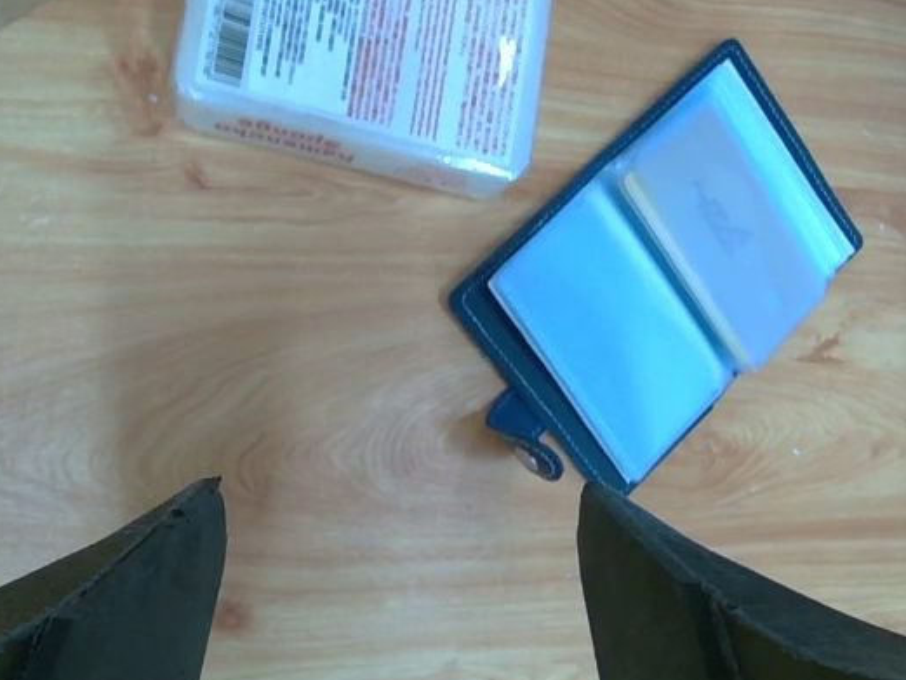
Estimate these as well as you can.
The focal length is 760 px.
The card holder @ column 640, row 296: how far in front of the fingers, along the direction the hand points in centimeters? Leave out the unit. 12.6
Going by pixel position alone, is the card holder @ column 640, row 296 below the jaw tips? no
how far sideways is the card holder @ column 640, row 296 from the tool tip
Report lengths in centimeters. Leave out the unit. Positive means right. 8.7
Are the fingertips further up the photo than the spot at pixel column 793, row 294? no
